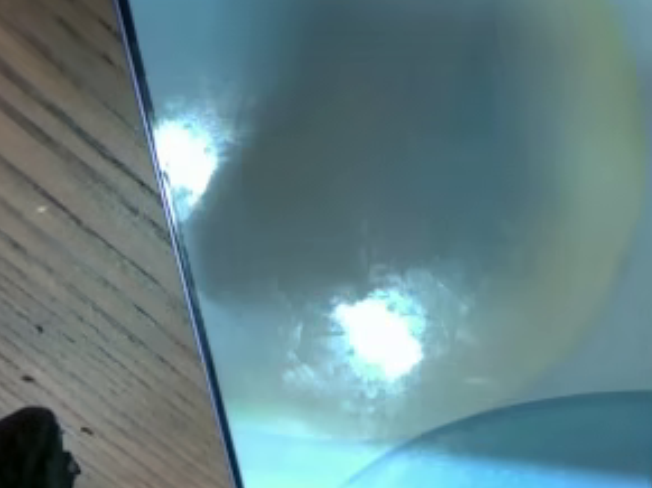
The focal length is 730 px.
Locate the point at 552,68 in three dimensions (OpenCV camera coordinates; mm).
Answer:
(27, -21, 84)

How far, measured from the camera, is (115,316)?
135mm

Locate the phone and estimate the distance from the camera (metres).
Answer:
(422,126), 0.093 metres

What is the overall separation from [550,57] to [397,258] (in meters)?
0.036

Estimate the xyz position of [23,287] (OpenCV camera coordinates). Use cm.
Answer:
(-5.3, 0.7, 13.7)

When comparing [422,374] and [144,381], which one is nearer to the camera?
[422,374]

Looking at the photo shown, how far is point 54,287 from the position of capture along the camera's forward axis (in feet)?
0.444

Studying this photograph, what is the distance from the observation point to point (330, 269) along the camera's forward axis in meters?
0.108

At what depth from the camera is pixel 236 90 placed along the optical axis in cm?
9.7

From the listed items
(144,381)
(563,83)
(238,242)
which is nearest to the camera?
(563,83)

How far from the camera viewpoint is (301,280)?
110mm

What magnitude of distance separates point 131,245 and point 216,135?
34 mm

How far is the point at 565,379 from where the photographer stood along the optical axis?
0.107 metres

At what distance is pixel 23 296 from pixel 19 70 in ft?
0.142

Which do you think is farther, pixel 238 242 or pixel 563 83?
pixel 238 242

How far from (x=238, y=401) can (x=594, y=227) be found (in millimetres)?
66

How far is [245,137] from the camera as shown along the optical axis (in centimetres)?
10.0

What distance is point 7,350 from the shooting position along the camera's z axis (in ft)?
0.481
